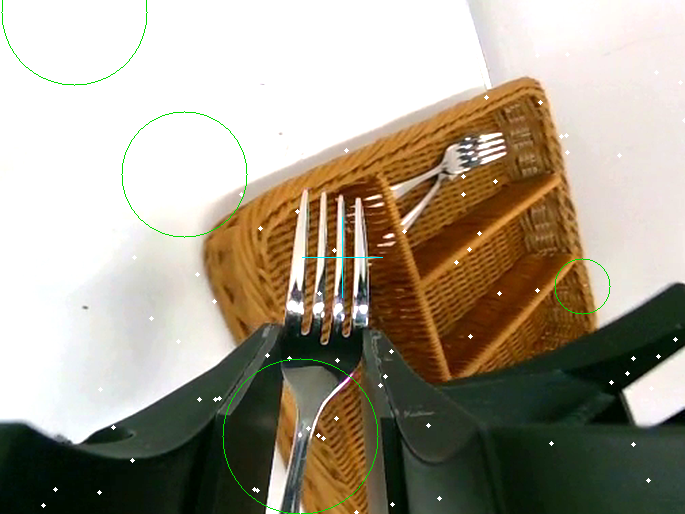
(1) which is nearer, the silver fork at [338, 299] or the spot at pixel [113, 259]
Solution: Of the silver fork at [338, 299] and the spot at pixel [113, 259], the lower depth value goes to the silver fork at [338, 299].
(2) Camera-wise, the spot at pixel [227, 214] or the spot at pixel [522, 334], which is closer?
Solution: In this photo, of the spot at pixel [227, 214] and the spot at pixel [522, 334], the one closer to the camera is the spot at pixel [227, 214].
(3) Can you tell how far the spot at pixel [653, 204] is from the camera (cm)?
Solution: The camera is separated from the spot at pixel [653, 204] by 57.7 cm.
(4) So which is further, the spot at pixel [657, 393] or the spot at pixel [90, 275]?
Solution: Comparing how far the spot at pixel [657, 393] and the spot at pixel [90, 275] are from the camera, the farther is the spot at pixel [657, 393].
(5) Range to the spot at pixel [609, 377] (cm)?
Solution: The distance from the camera to the spot at pixel [609, 377] is 20.4 cm.
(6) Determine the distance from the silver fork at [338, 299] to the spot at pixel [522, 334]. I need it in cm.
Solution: The segment joining the silver fork at [338, 299] and the spot at pixel [522, 334] has a length of 46.3 cm.
